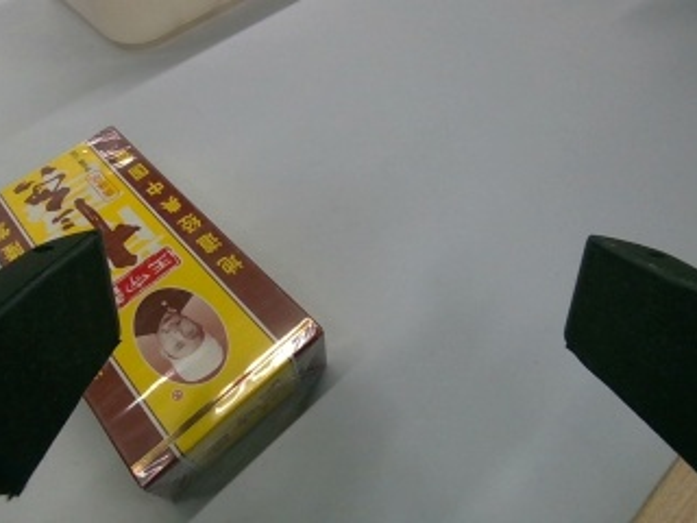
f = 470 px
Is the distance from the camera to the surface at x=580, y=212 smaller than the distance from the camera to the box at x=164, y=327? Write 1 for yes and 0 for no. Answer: 0
